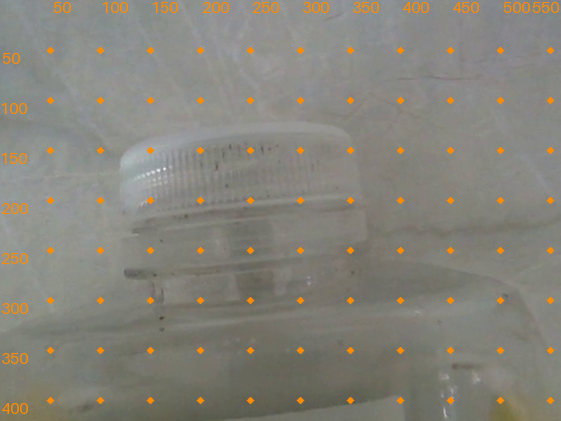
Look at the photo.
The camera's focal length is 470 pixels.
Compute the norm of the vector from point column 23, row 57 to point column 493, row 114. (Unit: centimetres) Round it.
~11 cm

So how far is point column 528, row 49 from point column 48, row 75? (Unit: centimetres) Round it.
~12 cm

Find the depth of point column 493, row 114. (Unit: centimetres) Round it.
~12 cm

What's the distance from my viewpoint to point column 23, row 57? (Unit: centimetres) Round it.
~10 cm

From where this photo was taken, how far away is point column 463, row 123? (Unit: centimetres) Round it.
~12 cm

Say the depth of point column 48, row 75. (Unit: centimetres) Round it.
~10 cm

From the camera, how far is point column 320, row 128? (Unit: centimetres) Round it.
~11 cm

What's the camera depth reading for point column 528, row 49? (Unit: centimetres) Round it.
~12 cm

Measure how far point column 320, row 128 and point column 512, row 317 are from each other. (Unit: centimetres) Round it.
~7 cm

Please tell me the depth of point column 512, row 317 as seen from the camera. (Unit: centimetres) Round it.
~12 cm

